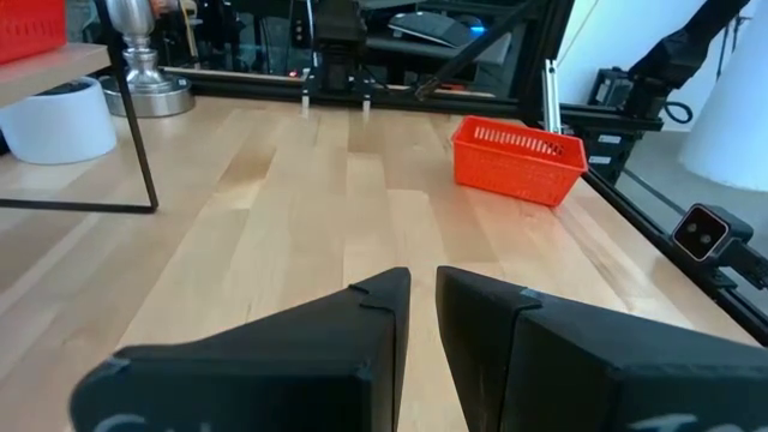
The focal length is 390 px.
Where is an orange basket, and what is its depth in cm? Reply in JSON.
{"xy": [516, 161], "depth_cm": 44.5}
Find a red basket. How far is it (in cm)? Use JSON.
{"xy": [41, 34], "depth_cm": 24.9}
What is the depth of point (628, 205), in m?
0.487
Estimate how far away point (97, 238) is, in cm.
32.9
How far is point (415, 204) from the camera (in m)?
0.437
